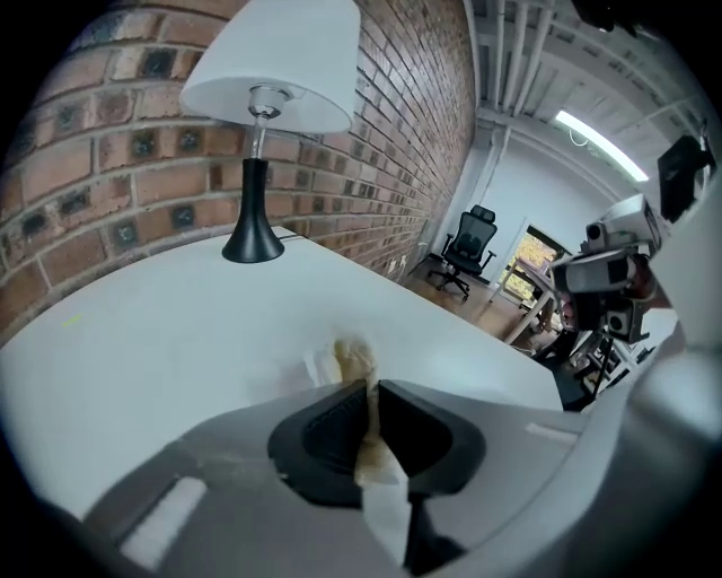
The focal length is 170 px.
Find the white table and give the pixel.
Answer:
(148,362)

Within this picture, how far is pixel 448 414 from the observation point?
0.06 metres

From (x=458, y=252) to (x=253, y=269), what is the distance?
255.6 cm

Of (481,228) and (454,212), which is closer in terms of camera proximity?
(481,228)

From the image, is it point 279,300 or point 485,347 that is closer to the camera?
point 279,300

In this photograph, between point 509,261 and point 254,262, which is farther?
point 509,261

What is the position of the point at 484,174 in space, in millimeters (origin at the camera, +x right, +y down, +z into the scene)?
(1881, -1948, 2090)

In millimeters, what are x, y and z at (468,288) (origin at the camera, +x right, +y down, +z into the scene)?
(1516, -101, 2346)

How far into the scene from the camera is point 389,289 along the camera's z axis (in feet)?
0.81

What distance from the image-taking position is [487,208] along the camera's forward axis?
230.7 cm

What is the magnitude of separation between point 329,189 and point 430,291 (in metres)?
1.96

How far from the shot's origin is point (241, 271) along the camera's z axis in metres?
0.19

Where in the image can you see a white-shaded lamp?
(265,114)

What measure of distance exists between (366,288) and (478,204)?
3.17 meters

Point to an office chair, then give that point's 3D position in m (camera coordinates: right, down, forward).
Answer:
(465, 252), at (1.370, -0.602, 2.172)

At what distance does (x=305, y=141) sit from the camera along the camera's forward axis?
0.29 metres

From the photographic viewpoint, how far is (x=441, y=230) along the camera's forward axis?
278.9 centimetres

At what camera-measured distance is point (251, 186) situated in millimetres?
177

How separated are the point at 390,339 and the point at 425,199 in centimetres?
142.2

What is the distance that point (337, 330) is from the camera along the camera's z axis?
159 millimetres

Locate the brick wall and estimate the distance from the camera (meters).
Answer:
[395, 137], 0.517 meters
